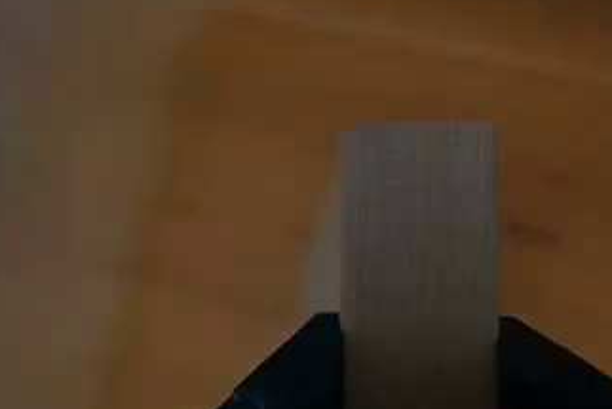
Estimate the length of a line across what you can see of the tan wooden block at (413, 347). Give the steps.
Physical span ≈ 2.3 cm
Edges: (345, 348), (495, 347)
Span in the image = √((495 - 345)² + (348 - 347)²) = 150 px
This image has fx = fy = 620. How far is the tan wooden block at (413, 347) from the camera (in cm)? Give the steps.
Distance = focal length × physical span / span in the image = 620 × 2.3 / 150 = 9.5 cm
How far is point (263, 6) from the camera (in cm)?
21.4
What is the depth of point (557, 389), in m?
0.077
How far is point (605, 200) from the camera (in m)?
0.198
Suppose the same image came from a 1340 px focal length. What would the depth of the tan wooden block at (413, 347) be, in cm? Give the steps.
Distance = focal length × physical span / span in the image = 1340 × 2.3 / 150 = 20.5 cm
